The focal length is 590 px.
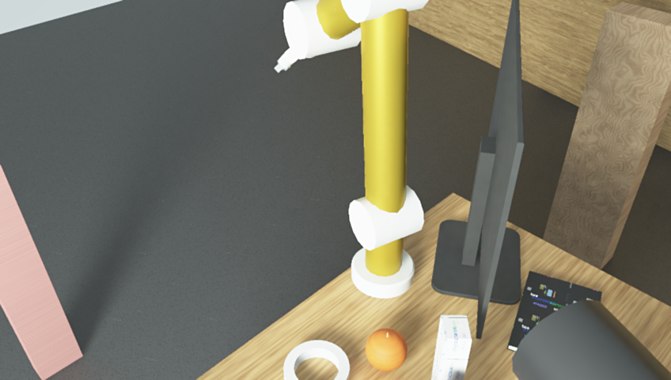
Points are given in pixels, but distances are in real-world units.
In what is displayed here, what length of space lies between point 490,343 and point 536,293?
15.1 cm

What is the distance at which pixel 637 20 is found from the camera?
1795 mm

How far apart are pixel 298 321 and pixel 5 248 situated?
3.325 feet

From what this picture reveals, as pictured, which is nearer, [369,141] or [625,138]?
[369,141]

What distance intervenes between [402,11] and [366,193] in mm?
326

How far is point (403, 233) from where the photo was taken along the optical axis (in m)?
1.056

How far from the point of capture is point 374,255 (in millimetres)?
1096

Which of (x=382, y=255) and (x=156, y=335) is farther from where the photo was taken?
(x=156, y=335)

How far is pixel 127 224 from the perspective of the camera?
255.2cm

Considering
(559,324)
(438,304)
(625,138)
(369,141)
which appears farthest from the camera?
(625,138)

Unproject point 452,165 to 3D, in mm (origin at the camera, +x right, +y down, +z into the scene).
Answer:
(574, -123, 2888)

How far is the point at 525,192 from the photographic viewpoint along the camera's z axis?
2.707m

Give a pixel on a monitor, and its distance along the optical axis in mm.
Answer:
(490, 201), 1005 mm

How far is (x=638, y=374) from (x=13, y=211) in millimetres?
1590

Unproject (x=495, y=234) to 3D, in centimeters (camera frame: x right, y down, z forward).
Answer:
(22.2, 6.2, 81.3)

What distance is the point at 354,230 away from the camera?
109.5 cm

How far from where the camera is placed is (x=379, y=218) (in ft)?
3.350

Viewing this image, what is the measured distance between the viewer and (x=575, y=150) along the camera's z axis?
7.026 ft
